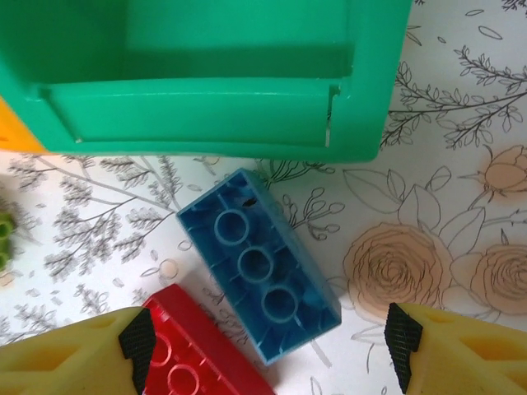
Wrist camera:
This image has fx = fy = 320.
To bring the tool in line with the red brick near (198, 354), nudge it left.
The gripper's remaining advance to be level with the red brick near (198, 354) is 19 millimetres.
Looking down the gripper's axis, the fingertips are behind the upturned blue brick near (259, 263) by 31 millimetres.
